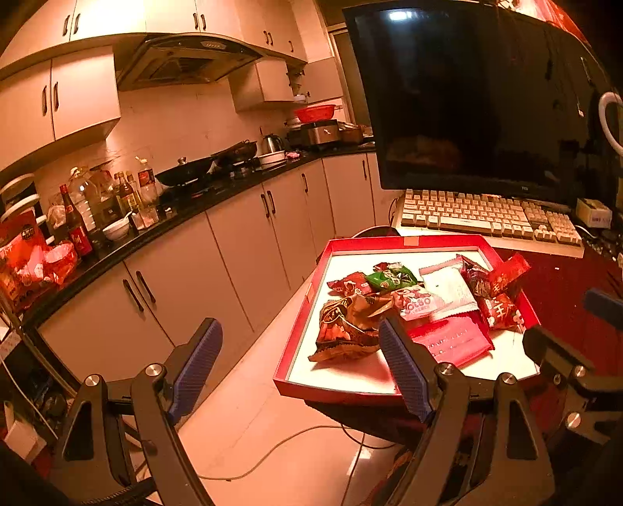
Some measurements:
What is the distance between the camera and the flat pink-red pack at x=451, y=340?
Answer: 18.1 cm
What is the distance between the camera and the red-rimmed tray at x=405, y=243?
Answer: 35.5 cm
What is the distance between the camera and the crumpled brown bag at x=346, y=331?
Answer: 19.0 cm
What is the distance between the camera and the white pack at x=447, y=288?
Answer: 21.7 cm
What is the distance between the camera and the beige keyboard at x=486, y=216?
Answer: 36.0 cm
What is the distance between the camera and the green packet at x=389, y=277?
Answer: 24.3 cm
